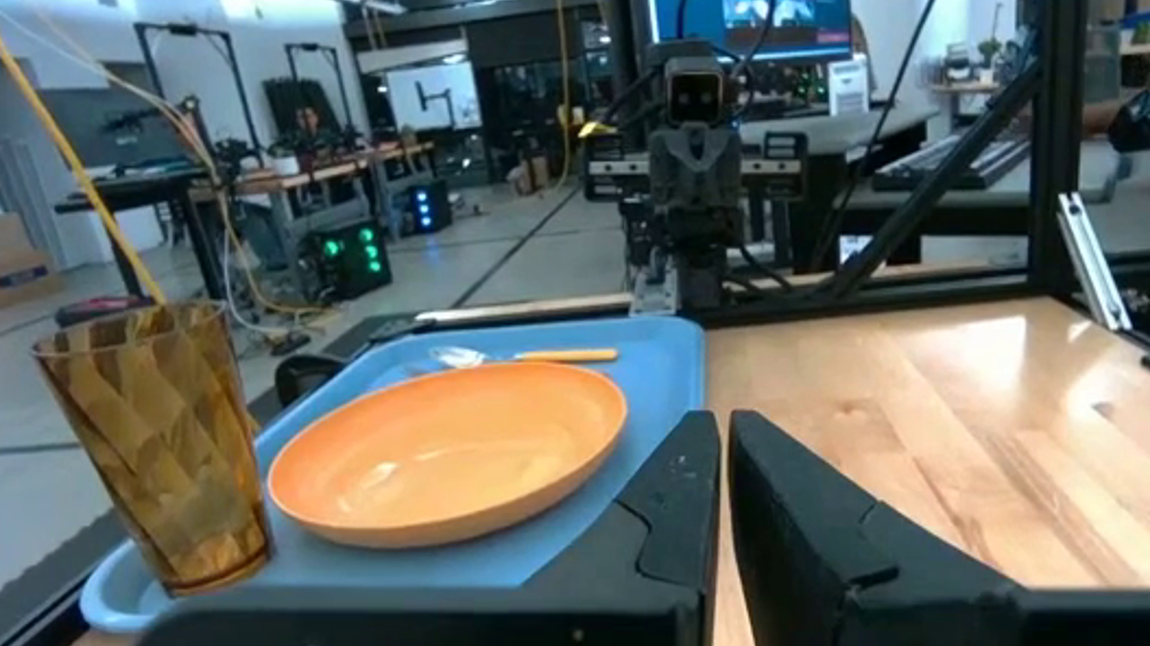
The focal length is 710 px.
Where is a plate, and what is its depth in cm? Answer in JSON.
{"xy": [452, 441], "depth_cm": 56.0}
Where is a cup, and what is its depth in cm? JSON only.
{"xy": [151, 441], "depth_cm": 37.6}
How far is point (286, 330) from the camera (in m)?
4.179
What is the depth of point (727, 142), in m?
0.563
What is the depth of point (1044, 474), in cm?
42.9
